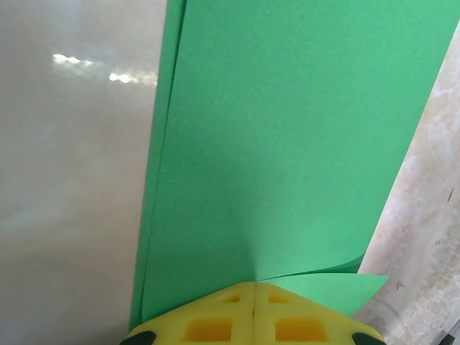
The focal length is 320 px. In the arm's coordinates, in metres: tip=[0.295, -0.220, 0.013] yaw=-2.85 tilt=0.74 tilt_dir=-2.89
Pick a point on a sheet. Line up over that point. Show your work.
Sheet: pixel (298, 131)
Spot straight below the gripper: (251, 296)
Offset right in the picture ≈ 0.015 m
Offset up in the picture ≈ 0.048 m
Picture right, in the arm's axes = (cos(yaw), sin(yaw)) = (cos(-2.85), sin(-2.85)) = (-0.958, -0.287)
Picture up, in the arm's axes = (-sin(yaw), cos(yaw)) = (0.287, -0.958)
Move = offset right * picture right + offset up * picture up = 0.015 * (-0.958, -0.287) + 0.048 * (0.287, -0.958) = (-0.001, -0.050) m
Goal = tip + move = (0.295, -0.220) + (-0.001, -0.050) = (0.294, -0.270) m
Length of the move = sqrt((-0.001)^2 + (-0.050)^2) = 0.050 m
Lined up before the move (within 0.02 m)? 0.050 >= 0.02, so no
